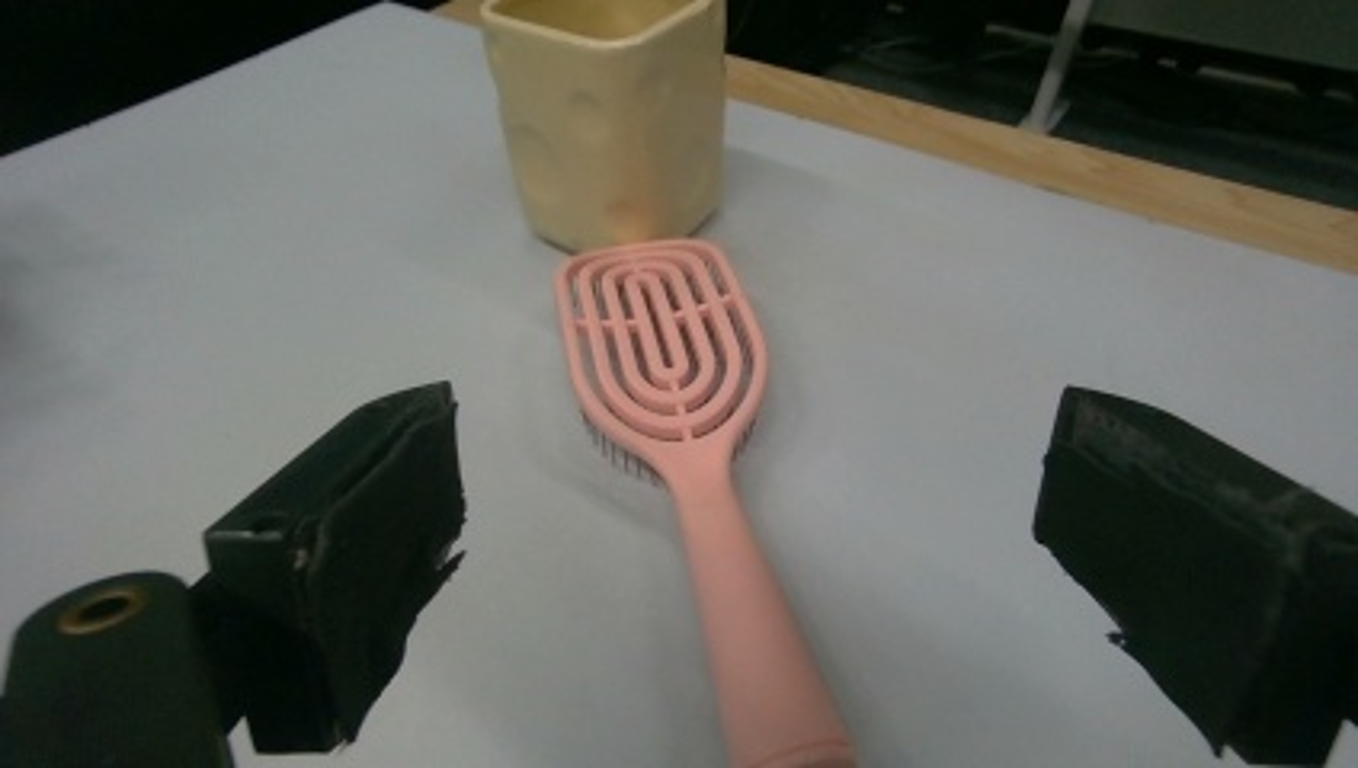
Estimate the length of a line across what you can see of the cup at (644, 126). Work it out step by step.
Actual size ~ 9.8 cm
Endpoints: (504, 126), (722, 126)
Apparent size = 722 - 504 = 218 px
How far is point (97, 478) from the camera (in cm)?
26.6
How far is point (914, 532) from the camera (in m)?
0.239
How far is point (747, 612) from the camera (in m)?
0.189
